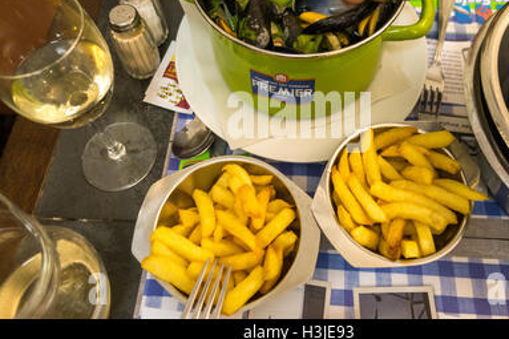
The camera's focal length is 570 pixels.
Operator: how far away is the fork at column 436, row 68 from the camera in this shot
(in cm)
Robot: 53.1 cm
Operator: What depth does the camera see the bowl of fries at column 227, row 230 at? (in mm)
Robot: 405 mm
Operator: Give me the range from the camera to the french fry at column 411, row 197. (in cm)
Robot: 40.6 cm
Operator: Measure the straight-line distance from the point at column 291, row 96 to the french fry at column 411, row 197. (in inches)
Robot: 5.0 in
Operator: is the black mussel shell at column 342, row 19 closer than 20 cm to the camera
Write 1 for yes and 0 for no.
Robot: 0
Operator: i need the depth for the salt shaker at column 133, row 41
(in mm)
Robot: 506 mm
